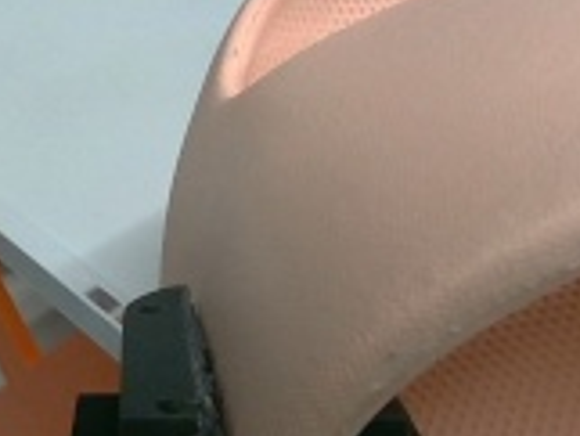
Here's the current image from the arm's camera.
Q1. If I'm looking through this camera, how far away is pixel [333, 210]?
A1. 0.080m.

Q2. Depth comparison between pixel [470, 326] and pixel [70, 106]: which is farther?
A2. Pixel [70, 106].

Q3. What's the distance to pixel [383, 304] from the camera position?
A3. 0.069m.

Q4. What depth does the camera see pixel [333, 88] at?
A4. 0.091m.

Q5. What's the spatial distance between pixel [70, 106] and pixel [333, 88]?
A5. 0.189m.

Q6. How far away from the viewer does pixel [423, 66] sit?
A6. 0.086m.

